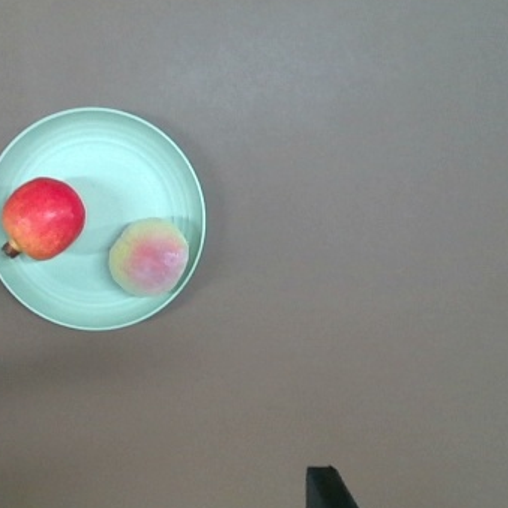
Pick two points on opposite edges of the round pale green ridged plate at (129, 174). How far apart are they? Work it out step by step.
Physical size ≈ 22.4 cm
Edges: (93, 108), (93, 330)
Apparent size = 330 − 108 = 222 px
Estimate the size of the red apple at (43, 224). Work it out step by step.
Physical size ≈ 7.7 cm
Edges: (43, 177), (43, 259)
Apparent size = 259 − 177 = 82 px
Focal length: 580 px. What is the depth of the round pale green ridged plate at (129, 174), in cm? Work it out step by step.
Depth = focal length × physical size ÷ apparent size = 580 × 22.4 ÷ 222 = 58.5 cm
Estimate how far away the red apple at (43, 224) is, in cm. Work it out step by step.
Depth = focal length × physical size ÷ apparent size = 580 × 7.7 ÷ 82 = 54.5 cm
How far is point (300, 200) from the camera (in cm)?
61.2
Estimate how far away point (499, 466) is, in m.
0.677
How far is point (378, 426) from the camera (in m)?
0.662
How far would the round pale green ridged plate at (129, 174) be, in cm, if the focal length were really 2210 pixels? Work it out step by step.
Depth = focal length × physical size ÷ apparent size = 2210 × 22.4 ÷ 222 = 223.0 cm
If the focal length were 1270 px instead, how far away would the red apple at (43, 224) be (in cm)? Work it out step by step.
Depth = focal length × physical size ÷ apparent size = 1270 × 7.7 ÷ 82 = 119.3 cm
